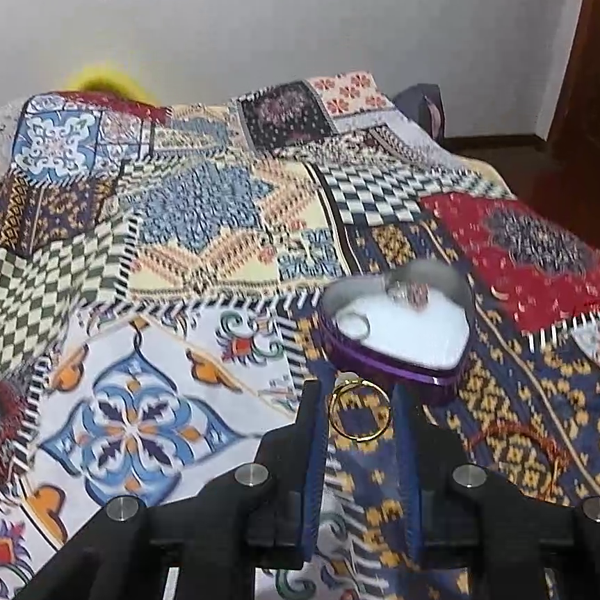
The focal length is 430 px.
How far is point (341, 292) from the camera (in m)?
0.276
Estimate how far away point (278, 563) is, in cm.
6.7
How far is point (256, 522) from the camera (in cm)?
7.0
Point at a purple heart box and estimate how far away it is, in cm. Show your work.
Pixel: (397, 336)
Endpoints: (323, 290), (467, 345)
Span in the image = √((467 − 323)² + (345 − 290)²) = 154 px
Actual span ≈ 9.6 cm
Distance from the camera = focal length × actual span / span in the image = 430 × 9.6 / 154 = 26.8 cm
